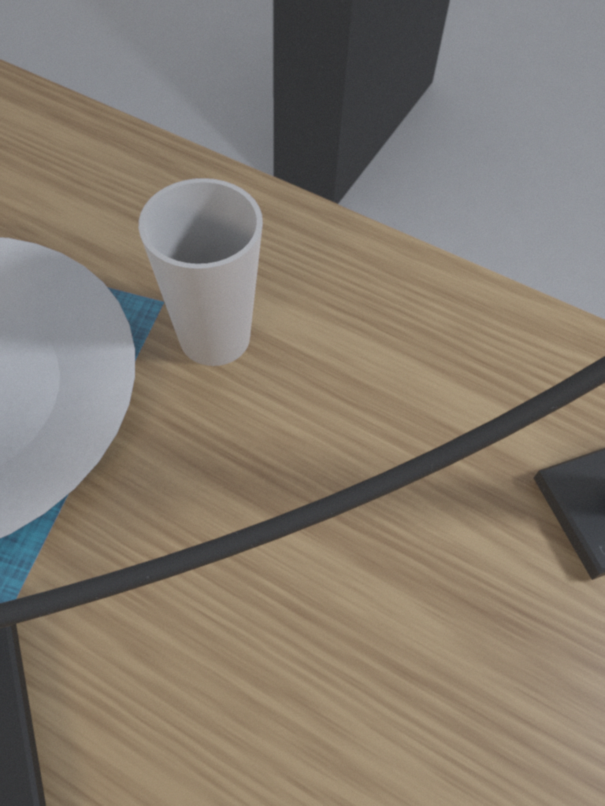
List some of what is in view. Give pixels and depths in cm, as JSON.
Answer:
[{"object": "cup", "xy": [209, 289], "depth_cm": 38.7}]

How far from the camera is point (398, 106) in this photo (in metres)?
1.679

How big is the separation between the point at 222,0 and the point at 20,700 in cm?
209.1

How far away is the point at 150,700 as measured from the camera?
0.361 m

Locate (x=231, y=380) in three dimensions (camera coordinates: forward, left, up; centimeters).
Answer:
(45.9, 4.5, 1.4)

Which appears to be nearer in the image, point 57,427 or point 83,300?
point 57,427

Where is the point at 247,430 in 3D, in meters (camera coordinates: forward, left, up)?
(0.441, 0.034, -0.017)

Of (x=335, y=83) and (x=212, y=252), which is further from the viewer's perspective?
(x=335, y=83)

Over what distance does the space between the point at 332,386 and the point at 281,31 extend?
1.082 m

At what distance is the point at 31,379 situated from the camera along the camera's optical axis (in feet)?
1.473

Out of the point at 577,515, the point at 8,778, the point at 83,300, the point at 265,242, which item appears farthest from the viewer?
the point at 265,242

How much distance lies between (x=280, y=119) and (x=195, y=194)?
116.1 cm

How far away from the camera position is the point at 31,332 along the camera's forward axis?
467 mm

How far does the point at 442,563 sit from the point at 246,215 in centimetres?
22.5

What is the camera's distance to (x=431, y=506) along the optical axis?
420 millimetres

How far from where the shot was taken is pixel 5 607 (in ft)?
0.738

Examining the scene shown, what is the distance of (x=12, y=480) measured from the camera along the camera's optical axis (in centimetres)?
40.8

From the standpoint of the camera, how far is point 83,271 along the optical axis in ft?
1.567
